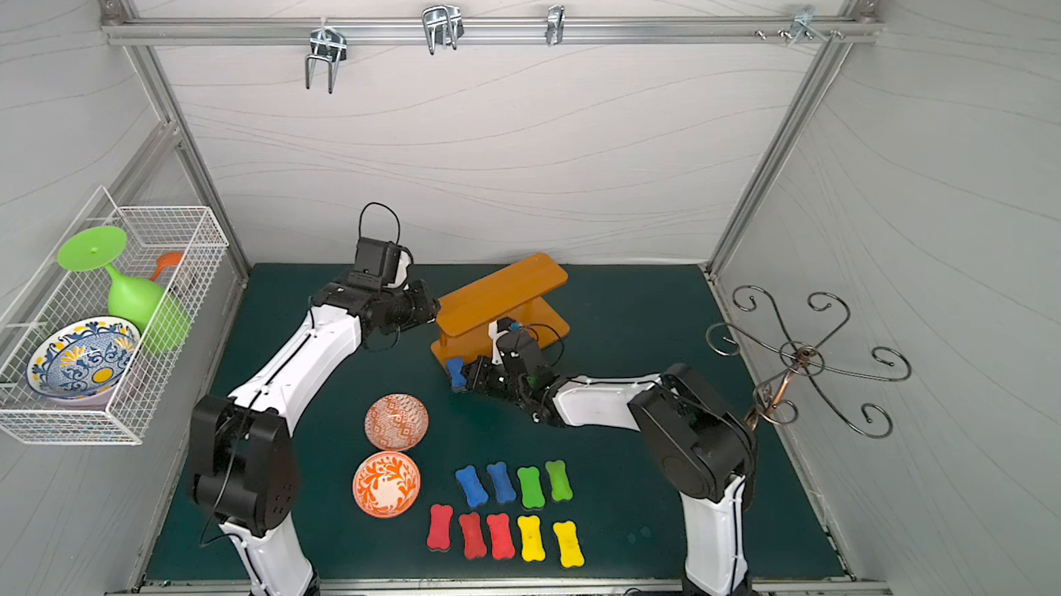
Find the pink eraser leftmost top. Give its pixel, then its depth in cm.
(439, 537), 82.2 cm
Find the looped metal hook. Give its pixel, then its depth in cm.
(443, 24), 78.2 cm
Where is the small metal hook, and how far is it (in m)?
(553, 32), 0.792 m
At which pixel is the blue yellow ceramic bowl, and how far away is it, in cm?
(85, 360), 64.0 cm
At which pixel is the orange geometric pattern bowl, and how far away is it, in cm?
(394, 421), 95.9 cm
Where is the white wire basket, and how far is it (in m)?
(87, 355), 0.640 m
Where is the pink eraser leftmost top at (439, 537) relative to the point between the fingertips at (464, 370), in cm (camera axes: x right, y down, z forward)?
-4.1, 25.8, -16.4
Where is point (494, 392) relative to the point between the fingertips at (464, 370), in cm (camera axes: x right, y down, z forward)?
5.2, 2.7, -10.7
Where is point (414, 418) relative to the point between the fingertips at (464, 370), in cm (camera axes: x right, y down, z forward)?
-9.7, 9.0, -2.8
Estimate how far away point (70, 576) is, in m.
0.711
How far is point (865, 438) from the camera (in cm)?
60.5
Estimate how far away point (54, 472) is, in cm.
68.8
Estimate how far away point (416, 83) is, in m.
0.918
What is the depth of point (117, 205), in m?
0.769
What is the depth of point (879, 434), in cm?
60.4
